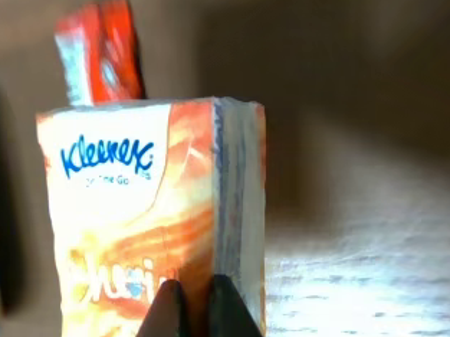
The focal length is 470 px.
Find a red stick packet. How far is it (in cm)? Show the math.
Position in the image: (97, 38)
Edges: (63, 62), (135, 46)
Apparent size = √((135 − 63)² + (62 − 46)²) = 74 px
Physical size ≈ 2.9 cm
Distance from the camera = focal length × physical size ÷ apparent size = 470 × 2.9 ÷ 74 = 18.4 cm
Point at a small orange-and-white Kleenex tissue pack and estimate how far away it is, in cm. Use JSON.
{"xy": [154, 163], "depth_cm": 9.5}
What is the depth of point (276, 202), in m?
0.155
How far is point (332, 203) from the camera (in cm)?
14.6
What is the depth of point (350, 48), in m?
0.140
